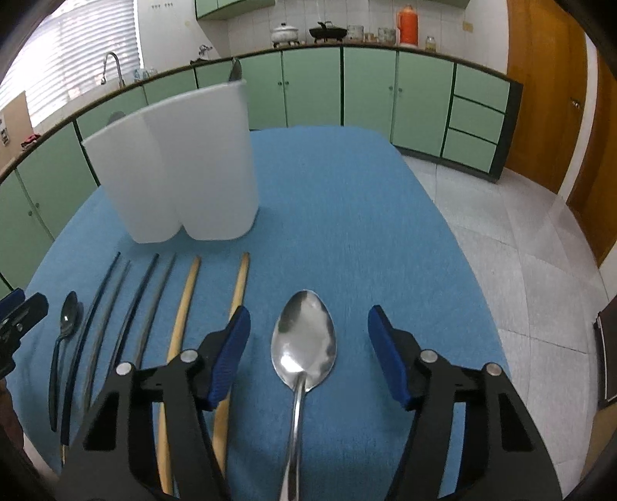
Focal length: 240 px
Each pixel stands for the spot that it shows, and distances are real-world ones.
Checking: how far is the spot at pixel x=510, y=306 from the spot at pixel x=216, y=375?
39.6 inches
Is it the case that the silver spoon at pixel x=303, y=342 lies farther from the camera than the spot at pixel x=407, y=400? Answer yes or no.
yes
